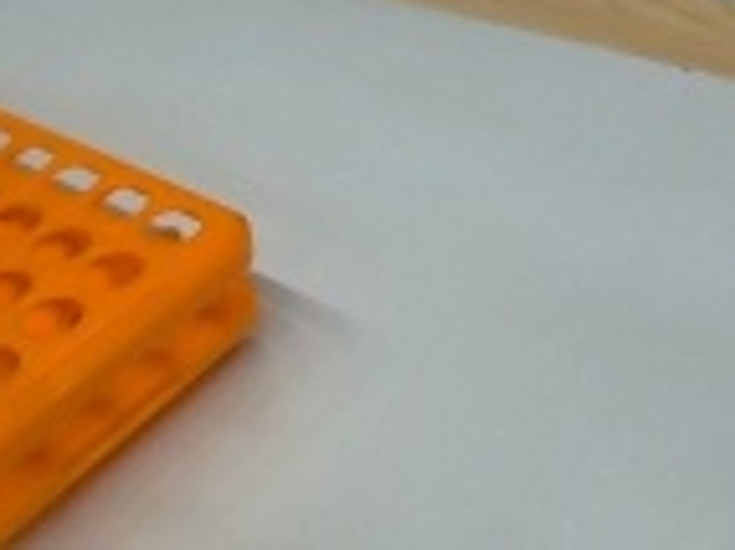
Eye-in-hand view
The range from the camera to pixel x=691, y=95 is 427 mm.
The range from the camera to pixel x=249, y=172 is 418 mm.
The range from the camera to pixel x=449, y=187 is 398 mm.
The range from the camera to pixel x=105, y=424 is 298 mm.
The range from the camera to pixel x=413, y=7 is 504 mm.
